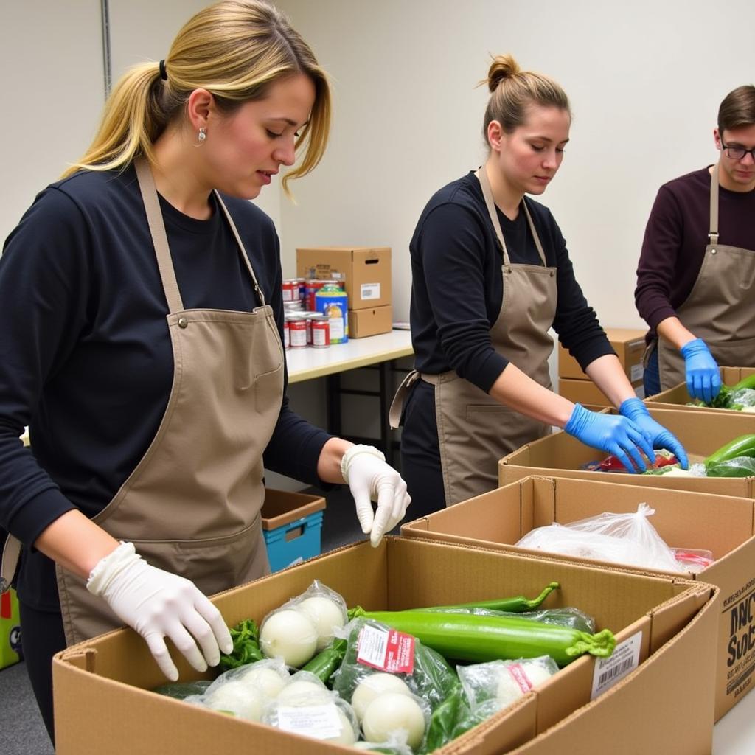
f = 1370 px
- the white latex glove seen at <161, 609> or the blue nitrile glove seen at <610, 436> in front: The white latex glove
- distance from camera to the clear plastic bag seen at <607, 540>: 223.4 cm
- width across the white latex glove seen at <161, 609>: 9.4 cm
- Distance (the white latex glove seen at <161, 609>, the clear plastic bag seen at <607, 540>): 80.0 cm
